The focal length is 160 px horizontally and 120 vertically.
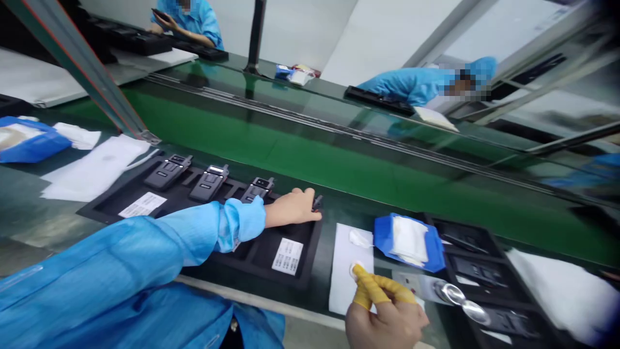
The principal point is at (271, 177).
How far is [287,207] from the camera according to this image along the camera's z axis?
0.954 ft

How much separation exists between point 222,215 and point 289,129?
201.2cm

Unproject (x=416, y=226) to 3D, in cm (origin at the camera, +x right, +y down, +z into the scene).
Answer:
(37.3, 16.8, 40.2)

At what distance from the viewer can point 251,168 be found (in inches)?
19.31

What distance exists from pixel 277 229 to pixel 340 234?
175 mm

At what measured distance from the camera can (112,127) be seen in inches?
17.92

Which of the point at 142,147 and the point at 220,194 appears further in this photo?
the point at 142,147

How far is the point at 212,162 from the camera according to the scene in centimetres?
46.3

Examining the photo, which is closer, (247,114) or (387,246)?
(387,246)

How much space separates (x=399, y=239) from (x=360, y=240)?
0.279 ft

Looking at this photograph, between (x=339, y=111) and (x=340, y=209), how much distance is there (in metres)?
1.83

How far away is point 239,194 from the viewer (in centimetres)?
39.2

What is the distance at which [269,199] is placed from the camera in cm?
38.9

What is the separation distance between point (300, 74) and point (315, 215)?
124.0cm

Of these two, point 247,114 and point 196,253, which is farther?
point 247,114

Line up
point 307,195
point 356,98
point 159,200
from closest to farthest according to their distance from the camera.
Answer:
1. point 307,195
2. point 159,200
3. point 356,98

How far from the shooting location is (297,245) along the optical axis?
35.7 cm

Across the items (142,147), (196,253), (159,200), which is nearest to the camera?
(196,253)

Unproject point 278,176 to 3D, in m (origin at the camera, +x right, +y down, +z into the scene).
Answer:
(0.019, 0.000, 0.484)

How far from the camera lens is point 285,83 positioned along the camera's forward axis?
103.5 centimetres

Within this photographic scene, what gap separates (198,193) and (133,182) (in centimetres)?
15.5

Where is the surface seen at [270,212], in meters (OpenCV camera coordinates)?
(-0.002, 0.083, 0.278)

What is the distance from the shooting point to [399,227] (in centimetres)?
38.7
